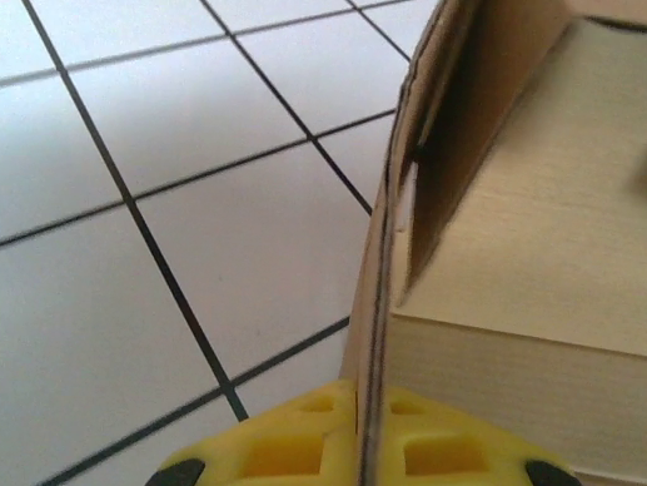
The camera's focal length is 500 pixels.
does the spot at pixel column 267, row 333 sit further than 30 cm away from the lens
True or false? false
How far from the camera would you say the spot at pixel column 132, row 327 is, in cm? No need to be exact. approx. 20 cm
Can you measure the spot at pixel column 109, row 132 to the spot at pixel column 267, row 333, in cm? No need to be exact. approx. 14 cm
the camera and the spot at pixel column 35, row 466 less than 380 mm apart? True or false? true
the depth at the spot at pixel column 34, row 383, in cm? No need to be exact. approx. 18 cm
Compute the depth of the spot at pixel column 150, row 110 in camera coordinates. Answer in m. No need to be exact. approx. 0.27 m
